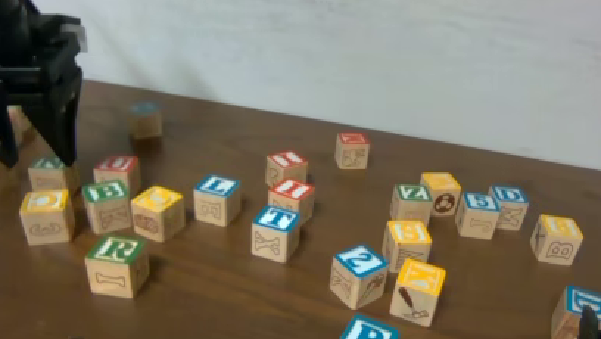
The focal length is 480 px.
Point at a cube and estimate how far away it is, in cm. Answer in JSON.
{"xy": [360, 267], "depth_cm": 33.3}
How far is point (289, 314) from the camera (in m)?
0.331
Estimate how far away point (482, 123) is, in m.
0.592
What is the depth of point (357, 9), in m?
0.555
